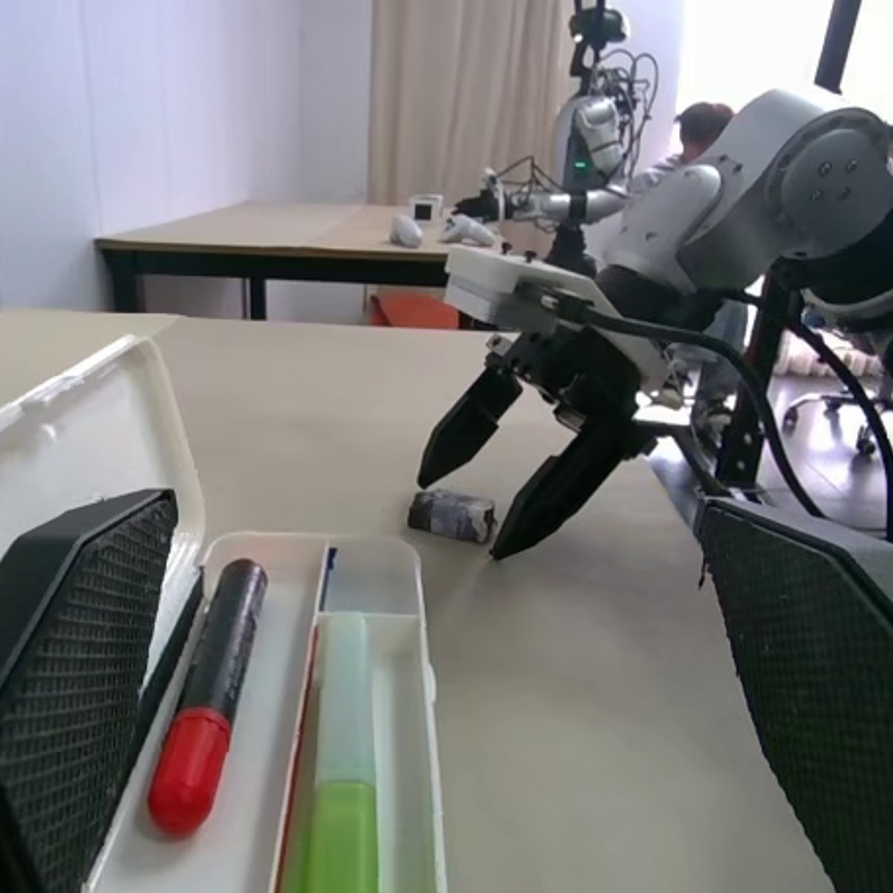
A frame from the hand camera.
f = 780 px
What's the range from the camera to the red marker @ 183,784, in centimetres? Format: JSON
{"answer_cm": 21.1}
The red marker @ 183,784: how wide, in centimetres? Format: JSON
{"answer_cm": 1.7}
